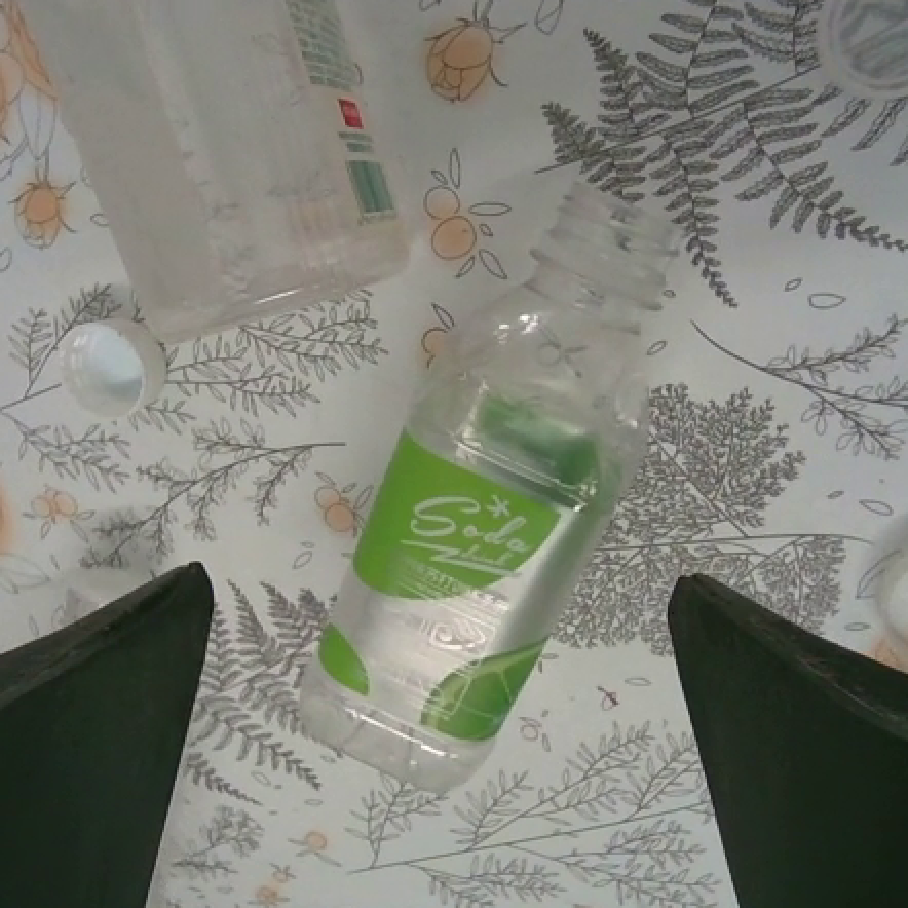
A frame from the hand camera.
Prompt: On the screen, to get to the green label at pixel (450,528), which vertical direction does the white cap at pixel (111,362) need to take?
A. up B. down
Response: B

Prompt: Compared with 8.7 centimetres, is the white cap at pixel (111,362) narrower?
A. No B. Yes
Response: B

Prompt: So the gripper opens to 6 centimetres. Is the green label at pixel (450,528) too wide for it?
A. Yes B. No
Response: B

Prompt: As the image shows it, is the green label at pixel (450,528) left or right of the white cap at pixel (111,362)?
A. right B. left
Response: A

